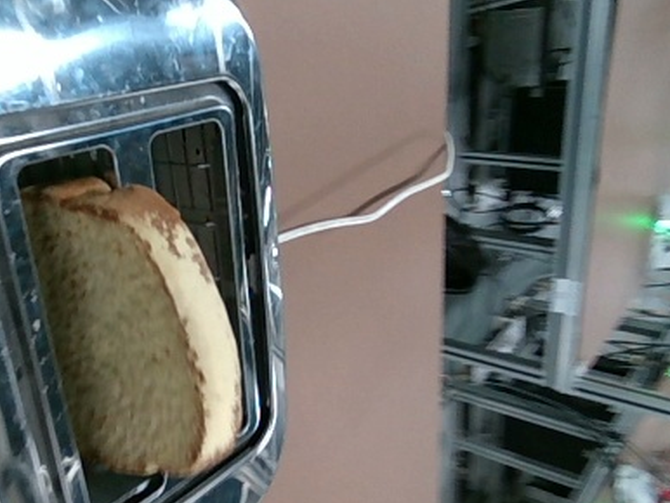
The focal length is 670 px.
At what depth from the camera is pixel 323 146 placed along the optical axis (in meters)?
0.62

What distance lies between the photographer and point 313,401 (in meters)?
0.67

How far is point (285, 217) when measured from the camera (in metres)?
0.59

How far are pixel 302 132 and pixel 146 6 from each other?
0.37 metres

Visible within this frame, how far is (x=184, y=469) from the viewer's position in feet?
0.71

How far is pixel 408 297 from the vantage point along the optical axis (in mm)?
798

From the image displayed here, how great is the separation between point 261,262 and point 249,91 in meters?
0.07

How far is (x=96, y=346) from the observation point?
0.722ft

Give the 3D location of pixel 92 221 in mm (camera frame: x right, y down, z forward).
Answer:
(-74, -10, 201)

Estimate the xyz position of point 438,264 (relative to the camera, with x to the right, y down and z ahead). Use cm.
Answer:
(12.4, 1.7, 84.9)

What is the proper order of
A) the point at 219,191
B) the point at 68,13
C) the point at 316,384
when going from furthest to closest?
the point at 316,384 → the point at 219,191 → the point at 68,13

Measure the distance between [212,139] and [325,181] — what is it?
373 millimetres

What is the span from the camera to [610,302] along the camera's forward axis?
66.11 inches

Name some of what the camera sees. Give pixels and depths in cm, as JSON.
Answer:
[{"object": "darker crust", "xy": [131, 330], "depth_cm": 20.9}]

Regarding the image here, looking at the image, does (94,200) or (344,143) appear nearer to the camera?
(94,200)

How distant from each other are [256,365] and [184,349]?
0.347ft

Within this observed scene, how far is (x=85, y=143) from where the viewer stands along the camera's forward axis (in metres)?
0.20

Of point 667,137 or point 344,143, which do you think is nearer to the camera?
point 344,143
